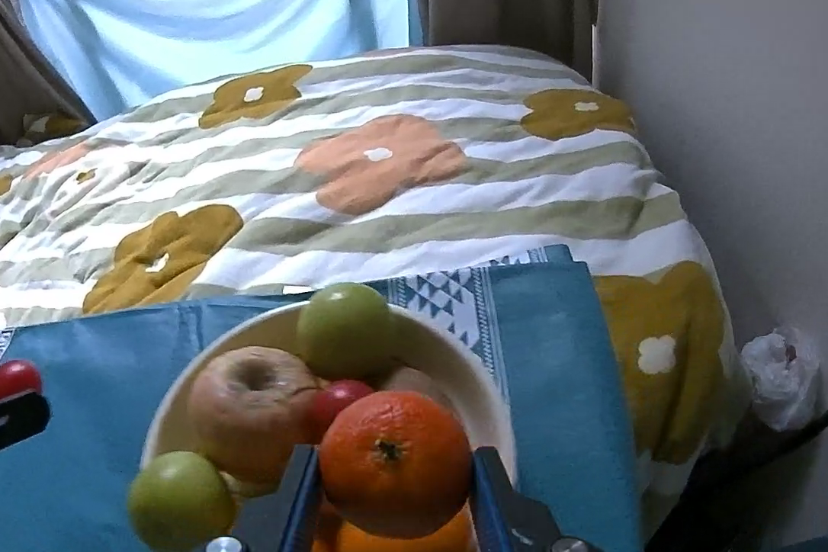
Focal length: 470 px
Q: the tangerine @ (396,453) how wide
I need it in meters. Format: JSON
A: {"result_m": 0.036}
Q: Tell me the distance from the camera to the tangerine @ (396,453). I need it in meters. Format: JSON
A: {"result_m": 0.105}
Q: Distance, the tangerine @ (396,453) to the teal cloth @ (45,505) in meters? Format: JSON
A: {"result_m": 0.306}
